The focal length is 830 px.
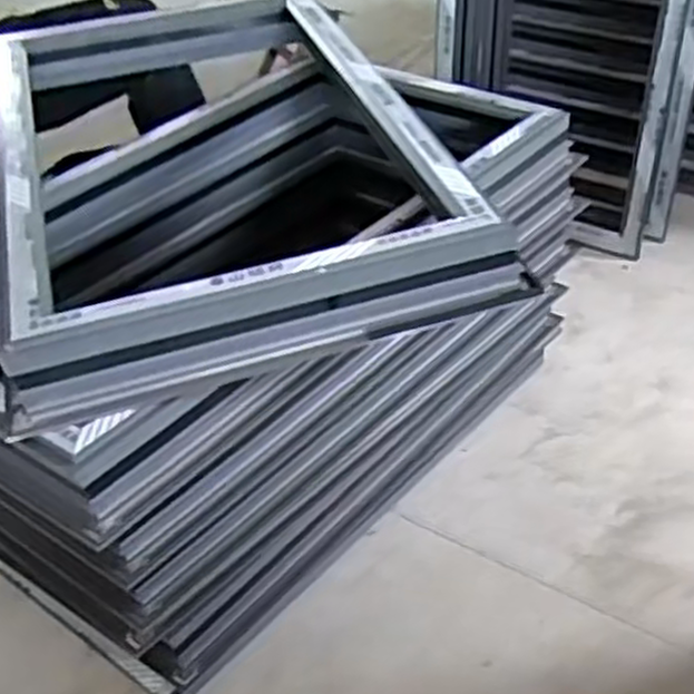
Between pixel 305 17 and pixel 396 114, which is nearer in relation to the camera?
pixel 396 114

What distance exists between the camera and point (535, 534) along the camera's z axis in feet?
4.013

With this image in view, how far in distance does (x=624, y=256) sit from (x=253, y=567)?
1.117 m

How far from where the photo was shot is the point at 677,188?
180.7 cm

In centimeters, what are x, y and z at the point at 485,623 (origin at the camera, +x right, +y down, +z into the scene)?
(19.5, 39.4, 112.1)

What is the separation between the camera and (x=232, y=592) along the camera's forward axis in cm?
106.0

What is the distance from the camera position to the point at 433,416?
132.0 centimetres

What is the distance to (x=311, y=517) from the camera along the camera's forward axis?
1153 millimetres

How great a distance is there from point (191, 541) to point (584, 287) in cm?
109.3

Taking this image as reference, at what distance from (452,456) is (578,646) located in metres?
0.426

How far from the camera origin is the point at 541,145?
1.231 metres

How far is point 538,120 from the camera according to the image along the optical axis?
48.14 inches

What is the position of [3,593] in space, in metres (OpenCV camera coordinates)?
(-0.501, 0.374, 1.280)

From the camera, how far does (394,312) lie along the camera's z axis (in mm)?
908

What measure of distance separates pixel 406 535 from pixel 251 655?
11.42 inches

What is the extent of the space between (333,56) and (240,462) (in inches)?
25.37

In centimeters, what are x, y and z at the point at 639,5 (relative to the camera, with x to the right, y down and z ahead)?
(66.4, -74.5, 194.1)

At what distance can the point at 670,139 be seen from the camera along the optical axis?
5.695 feet

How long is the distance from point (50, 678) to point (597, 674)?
2.444 feet

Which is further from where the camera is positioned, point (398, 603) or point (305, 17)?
point (305, 17)
